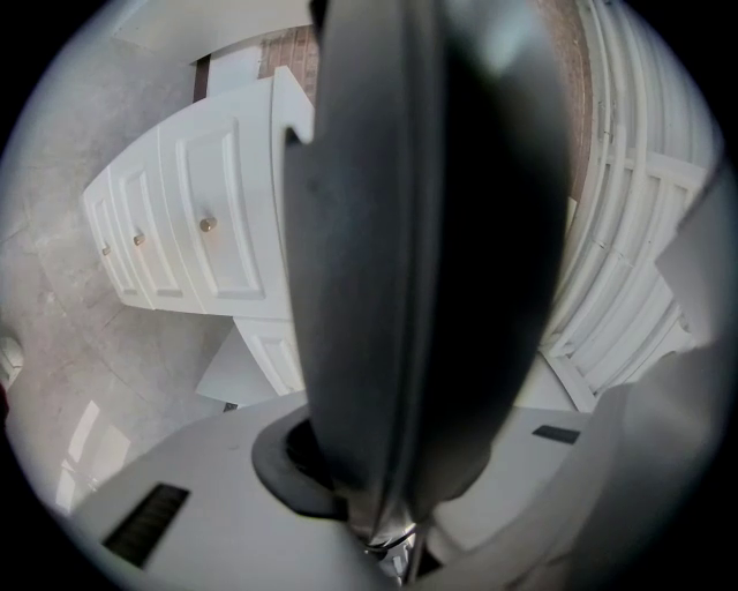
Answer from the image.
The estimated distance from the surface at (279, 333) to the surface at (261, 159) is 30 cm.
The camera's distance to the surface at (225, 323) comes out to 96 cm.
Checking the surface at (261, 159) against the surface at (238, 315), the farther from the camera turns out to be the surface at (238, 315).
The photo places the surface at (279, 333) at a depth of 33 cm.
The photo places the surface at (295, 375) at a depth of 42 cm.
The distance between the lens and the surface at (263, 358) is 37 cm.
The z-distance from the camera to the surface at (277, 170) is 19 cm.
The real-world distance between the surface at (238, 315) and the surface at (263, 358) is approximately 13 cm.
